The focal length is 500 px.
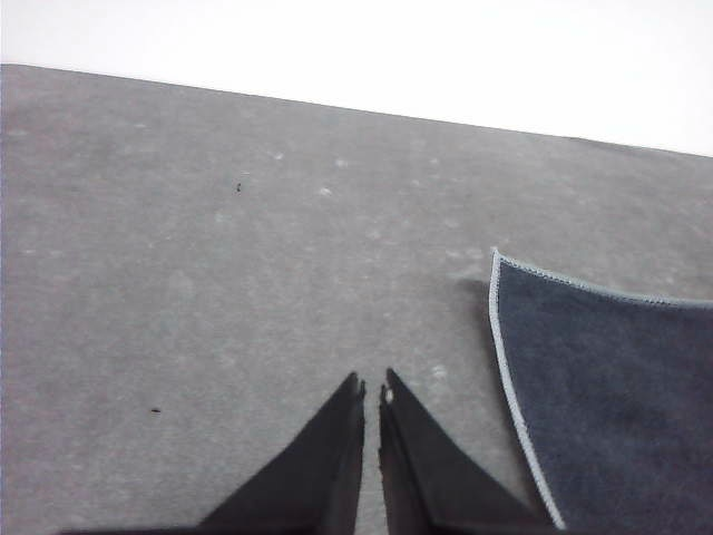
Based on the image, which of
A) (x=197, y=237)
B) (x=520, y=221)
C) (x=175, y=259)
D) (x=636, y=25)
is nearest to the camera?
(x=175, y=259)

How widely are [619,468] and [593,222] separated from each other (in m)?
0.325

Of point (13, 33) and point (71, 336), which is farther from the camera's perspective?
point (13, 33)

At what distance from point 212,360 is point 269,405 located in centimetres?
4.4

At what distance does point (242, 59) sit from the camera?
2.188ft

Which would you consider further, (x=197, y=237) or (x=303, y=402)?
(x=197, y=237)

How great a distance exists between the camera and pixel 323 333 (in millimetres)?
310

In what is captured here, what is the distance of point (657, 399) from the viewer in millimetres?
305

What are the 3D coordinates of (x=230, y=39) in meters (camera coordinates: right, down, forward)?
(-0.180, -0.291, 0.651)

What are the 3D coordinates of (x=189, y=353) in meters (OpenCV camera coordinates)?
(-0.100, 0.048, 0.280)

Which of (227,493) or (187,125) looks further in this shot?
(187,125)

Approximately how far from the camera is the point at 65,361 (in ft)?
0.856

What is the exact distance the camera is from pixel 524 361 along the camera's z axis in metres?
0.316

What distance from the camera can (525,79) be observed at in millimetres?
714

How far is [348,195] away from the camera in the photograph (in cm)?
47.9

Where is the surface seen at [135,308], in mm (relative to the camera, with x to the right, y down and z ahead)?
(-140, 25, 302)

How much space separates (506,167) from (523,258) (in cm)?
21.5

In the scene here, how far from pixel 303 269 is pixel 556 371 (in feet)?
0.599

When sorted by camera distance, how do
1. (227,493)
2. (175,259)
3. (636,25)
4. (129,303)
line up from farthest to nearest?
(636,25), (175,259), (129,303), (227,493)

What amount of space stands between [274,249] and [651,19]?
625 millimetres

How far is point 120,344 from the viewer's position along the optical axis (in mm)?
276

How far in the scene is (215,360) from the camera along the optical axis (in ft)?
0.911

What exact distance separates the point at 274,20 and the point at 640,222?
49.6 cm
